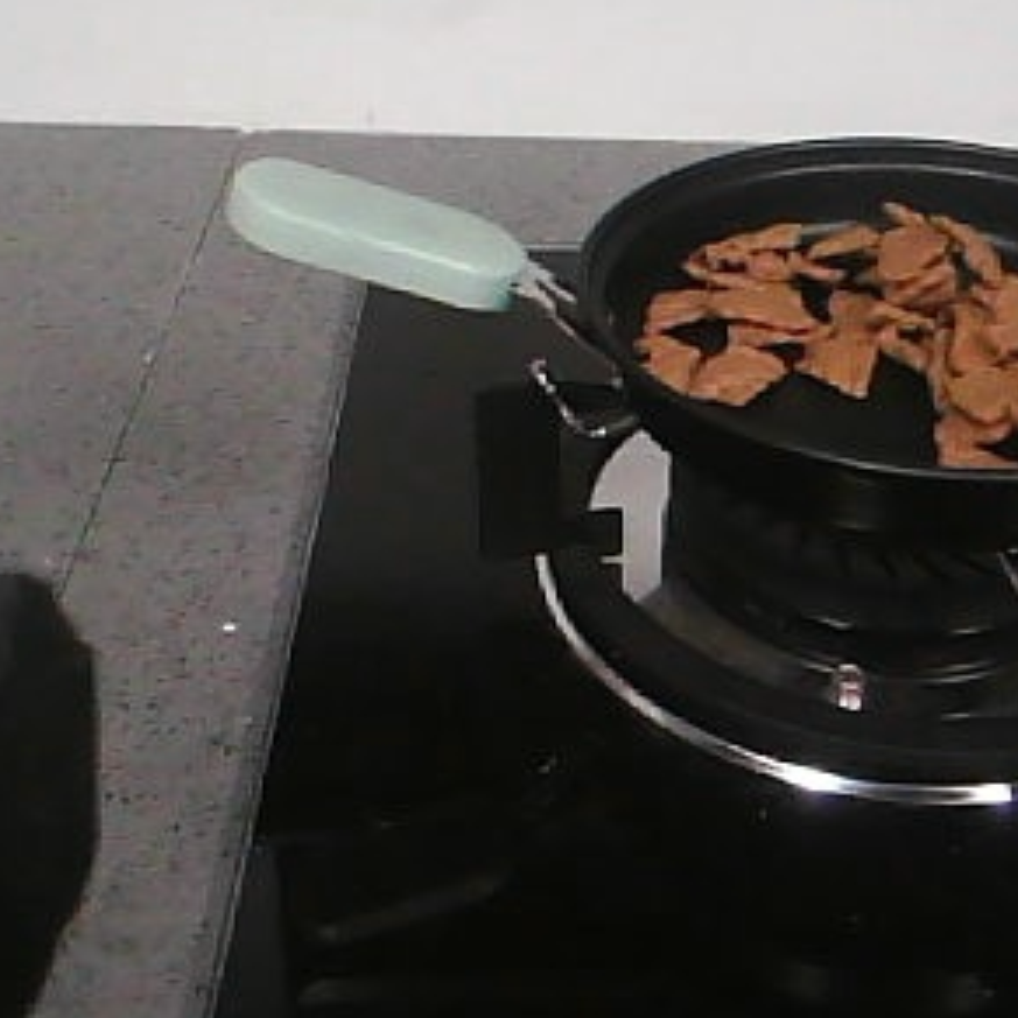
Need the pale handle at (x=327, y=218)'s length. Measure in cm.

6.6 centimeters

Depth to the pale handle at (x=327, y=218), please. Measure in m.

0.365 meters

